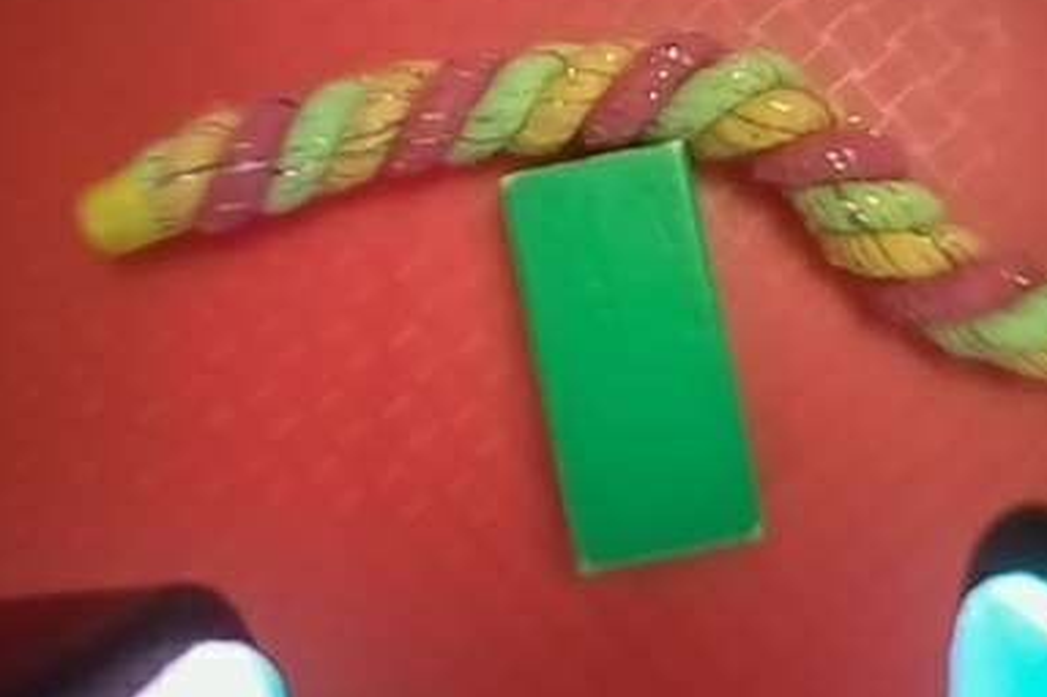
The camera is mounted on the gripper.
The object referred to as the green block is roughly 6 centimetres long.
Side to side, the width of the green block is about 3 centimetres.
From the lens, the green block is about 13 centimetres away.
